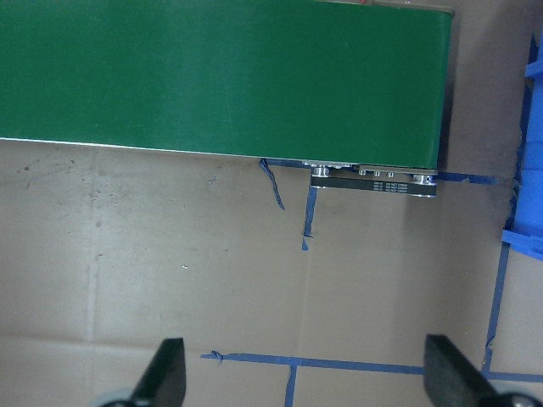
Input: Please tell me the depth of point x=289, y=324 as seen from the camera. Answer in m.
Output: Somewhere near 0.47 m.
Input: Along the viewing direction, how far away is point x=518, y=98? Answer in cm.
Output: Its depth is about 45 cm.
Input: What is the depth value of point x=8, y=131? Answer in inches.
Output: About 15 in from the camera.
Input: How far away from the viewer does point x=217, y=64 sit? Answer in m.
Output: It's 0.38 m away.
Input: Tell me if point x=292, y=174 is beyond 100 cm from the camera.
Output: no
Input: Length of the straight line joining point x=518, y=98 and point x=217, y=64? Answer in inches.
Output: Looks like 14 in.
